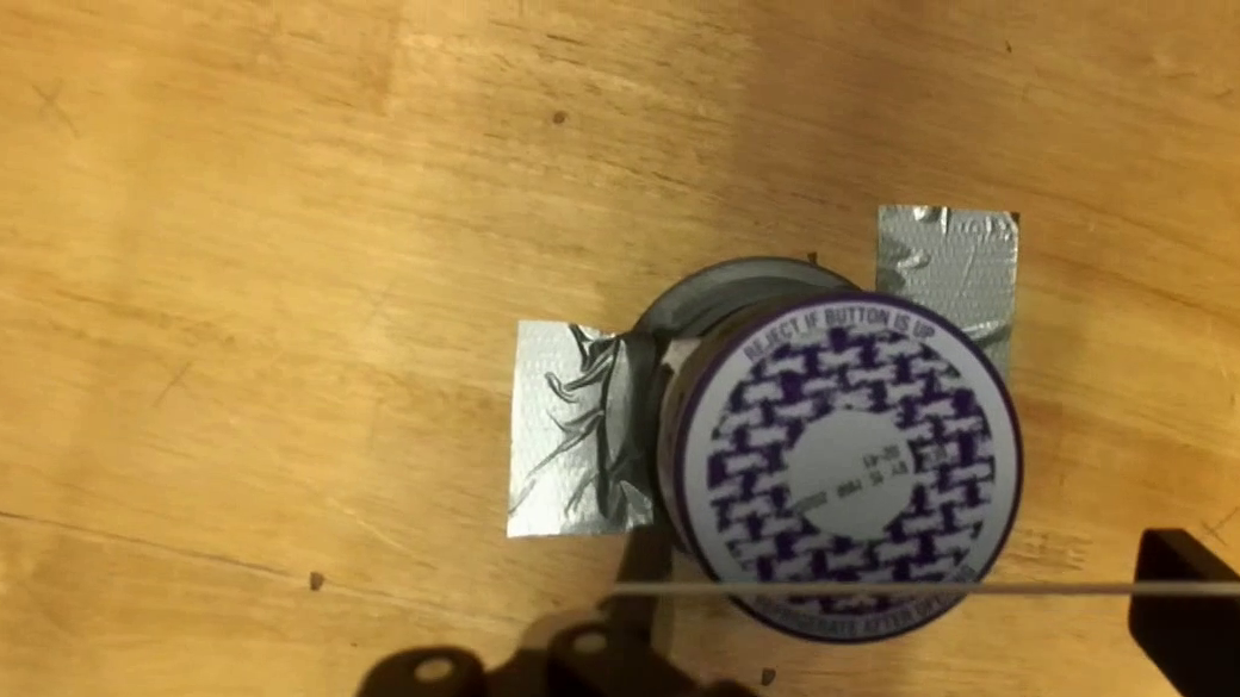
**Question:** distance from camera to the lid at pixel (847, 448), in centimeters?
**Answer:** I'd estimate 15.2cm.

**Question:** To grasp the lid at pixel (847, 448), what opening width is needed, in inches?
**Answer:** I'd put it at 2.4in.

